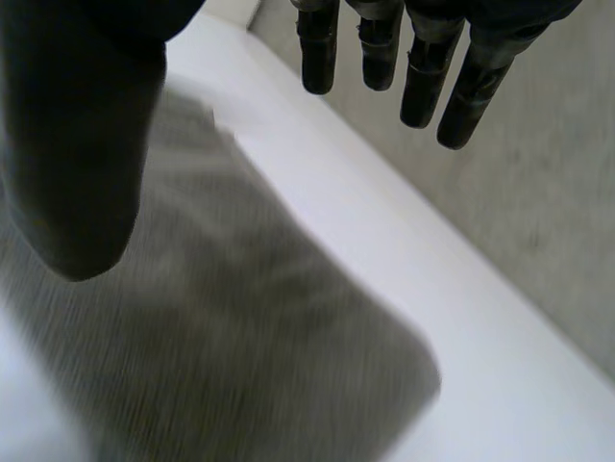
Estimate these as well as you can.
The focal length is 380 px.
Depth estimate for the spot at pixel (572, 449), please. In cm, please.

About 41.9 cm

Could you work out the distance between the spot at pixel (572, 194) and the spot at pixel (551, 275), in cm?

About 12.5 cm

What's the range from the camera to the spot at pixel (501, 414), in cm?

About 40.6 cm

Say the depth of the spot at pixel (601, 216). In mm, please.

About 534 mm

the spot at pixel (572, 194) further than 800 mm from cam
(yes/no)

No

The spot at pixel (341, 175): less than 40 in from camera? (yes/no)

Yes

